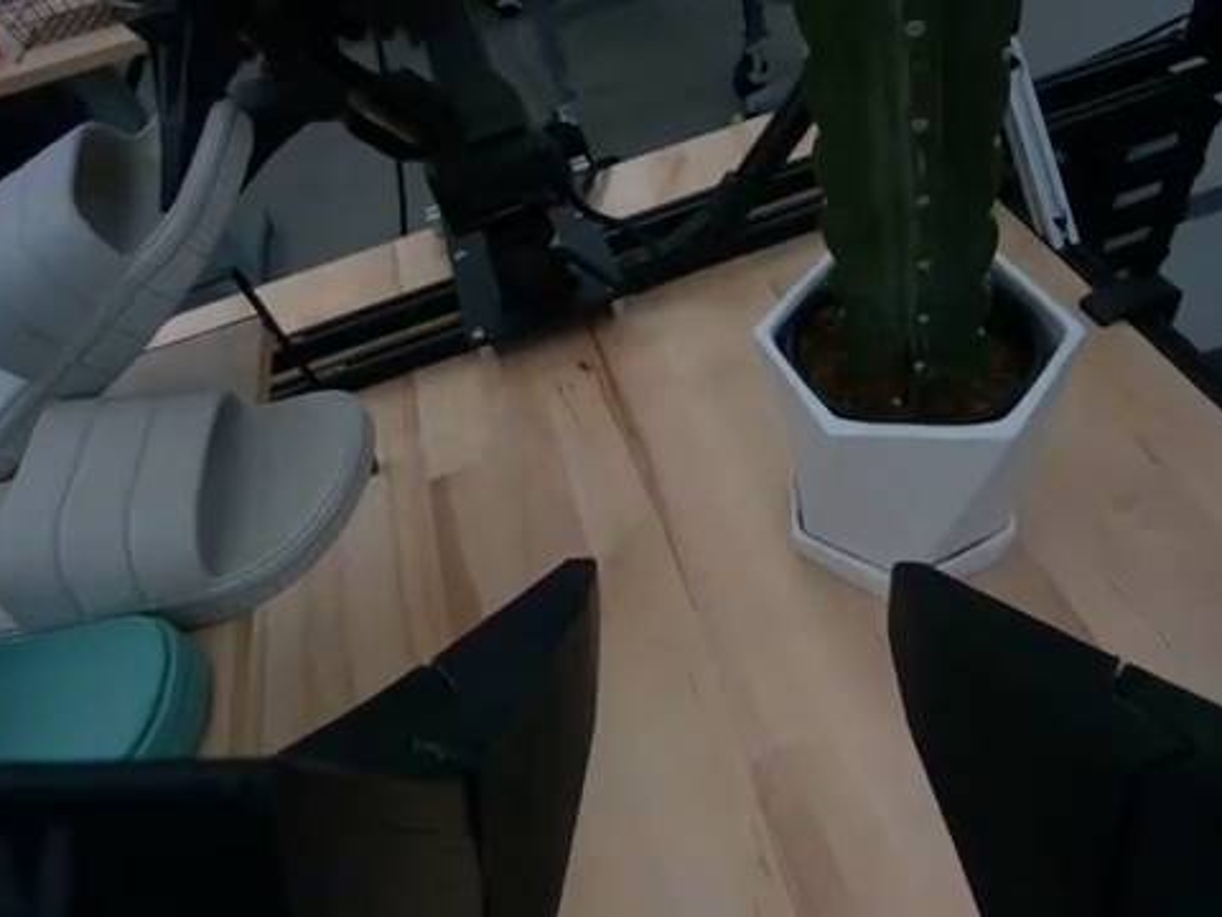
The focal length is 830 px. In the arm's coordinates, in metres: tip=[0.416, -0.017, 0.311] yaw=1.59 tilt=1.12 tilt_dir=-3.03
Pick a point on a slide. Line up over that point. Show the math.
Slide: pixel (92, 230)
Going straight down, the gripper lands: below the picture
Error right in the picture ≈ -0.248 m
Error up in the picture ≈ 0.228 m
Picture right, in the arm's axes = (cos(yaw), sin(yaw)) = (cos(1.59), sin(1.59)) = (-0.019, 1.000)
Picture up, in the arm's axes = (-sin(yaw), cos(yaw)) = (-1.000, -0.019)
Move = error right × picture right + error up × picture up = -0.248 × (-0.019, 1.000) + 0.228 × (-1.000, -0.019) = (-0.223, -0.252) m
New position = tip + move = (0.416, -0.017) + (-0.223, -0.252) = (0.193, -0.269) m
Length of the move = √((-0.223)² + (-0.252)²) = 0.337 m
Lined up before moving (within 0.02 m)? 0.337 ≥ 0.02, so no
